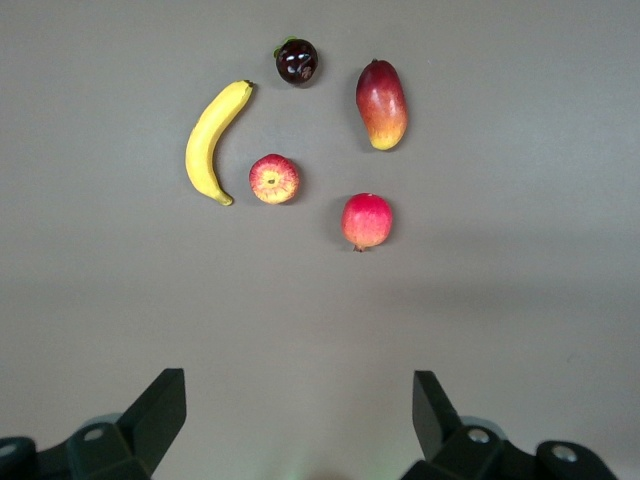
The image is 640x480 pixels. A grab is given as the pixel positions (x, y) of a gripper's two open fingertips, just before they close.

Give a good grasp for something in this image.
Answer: [[275, 148], [276, 208]]

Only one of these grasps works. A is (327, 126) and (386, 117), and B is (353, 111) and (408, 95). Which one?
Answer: B

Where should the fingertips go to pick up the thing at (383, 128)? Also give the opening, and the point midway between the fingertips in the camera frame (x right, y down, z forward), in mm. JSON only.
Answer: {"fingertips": [[353, 116], [410, 94]], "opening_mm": 86, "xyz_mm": [84, -201, 560]}

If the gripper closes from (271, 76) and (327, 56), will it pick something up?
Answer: Yes

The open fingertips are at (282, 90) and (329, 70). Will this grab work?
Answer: No

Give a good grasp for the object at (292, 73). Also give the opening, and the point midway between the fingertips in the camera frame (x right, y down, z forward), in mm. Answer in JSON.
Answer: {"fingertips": [[273, 77], [322, 49]], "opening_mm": 82, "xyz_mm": [-37, -267, 571]}

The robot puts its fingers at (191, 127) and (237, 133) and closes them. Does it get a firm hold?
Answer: Yes

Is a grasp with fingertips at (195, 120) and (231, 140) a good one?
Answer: Yes

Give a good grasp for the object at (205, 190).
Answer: [[188, 124], [237, 138]]

